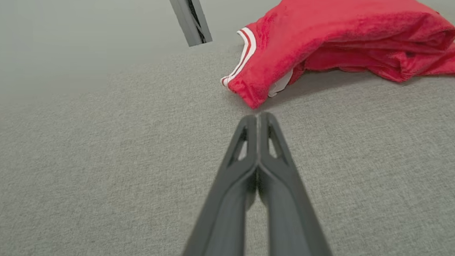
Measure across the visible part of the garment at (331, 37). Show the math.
Real size ~ 19.9 cm
Endpoints: (242, 51), (446, 20)
Size in pixels = sqrt((446 - 242)**2 + (51 - 20)**2) = 206 px
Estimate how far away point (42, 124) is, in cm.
34.3
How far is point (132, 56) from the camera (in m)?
0.756
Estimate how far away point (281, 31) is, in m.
0.287
